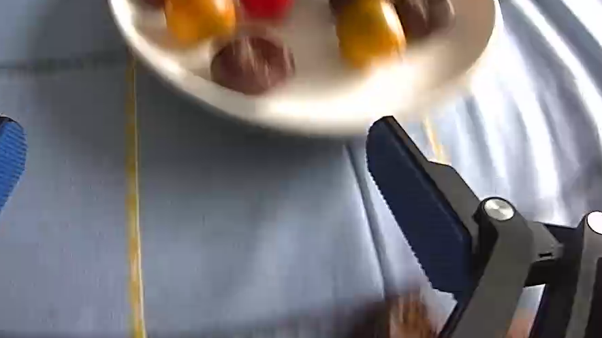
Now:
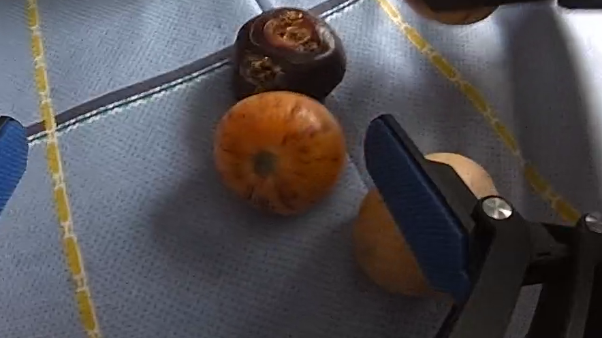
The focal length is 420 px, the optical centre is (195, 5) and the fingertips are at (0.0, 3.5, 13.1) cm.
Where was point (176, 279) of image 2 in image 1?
out of view
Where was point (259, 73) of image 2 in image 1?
out of view
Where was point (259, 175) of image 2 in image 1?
out of view
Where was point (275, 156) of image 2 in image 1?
out of view
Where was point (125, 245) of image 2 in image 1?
out of view
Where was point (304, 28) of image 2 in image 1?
[420, 321]
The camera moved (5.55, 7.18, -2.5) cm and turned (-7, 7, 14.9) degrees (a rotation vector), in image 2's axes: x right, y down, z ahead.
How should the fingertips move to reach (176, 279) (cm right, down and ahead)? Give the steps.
In image 1: out of view, so can't triangulate
Depth by eye ≈ 11.4 cm
Right of the camera ≈ -0.6 cm
Down from the camera ≈ 8.8 cm
Offset = (right, down, depth) - fingertips = (-0.6, 8.8, 11.4) - (0.0, 3.5, 13.1) = (-0.6, 5.3, -1.7) cm
If I closed now, would that point be between the fingertips? no
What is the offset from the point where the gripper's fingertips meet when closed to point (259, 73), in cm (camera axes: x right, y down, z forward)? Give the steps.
In image 1: out of view, so can't triangulate
Depth by eye ≈ 14.3 cm
Right of the camera = (x - centre x) · depth / focal length = (259 - 195) · 14.3 / 420 = 2.2 cm
Down from the camera = (y - centre y) · depth / focal length = (73 - 5) · 14.3 / 420 = 2.3 cm
Offset = (right, down, depth) - fingertips = (2.2, 2.3, 14.3) - (0.0, 3.5, 13.1) = (2.2, -1.2, 1.2) cm
If I closed now, would that point be between the fingertips? maybe
